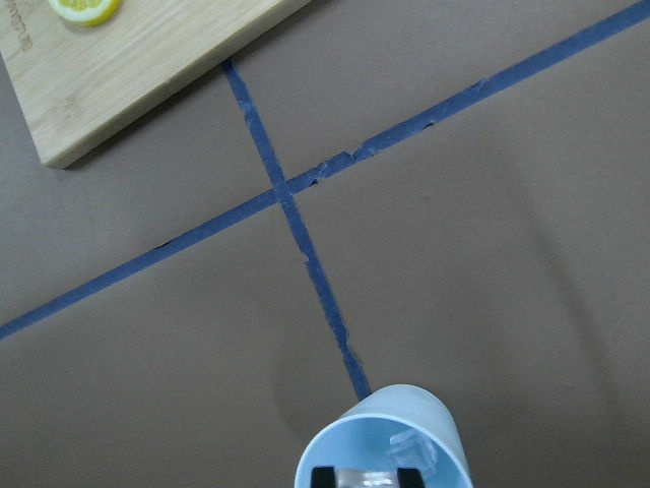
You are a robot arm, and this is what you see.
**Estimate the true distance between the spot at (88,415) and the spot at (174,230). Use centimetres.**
15.5 centimetres

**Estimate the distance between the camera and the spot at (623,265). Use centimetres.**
24.1 centimetres

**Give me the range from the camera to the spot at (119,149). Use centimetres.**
33.8 centimetres

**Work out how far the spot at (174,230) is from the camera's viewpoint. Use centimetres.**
32.4 centimetres

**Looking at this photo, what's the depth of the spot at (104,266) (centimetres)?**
34.2 centimetres

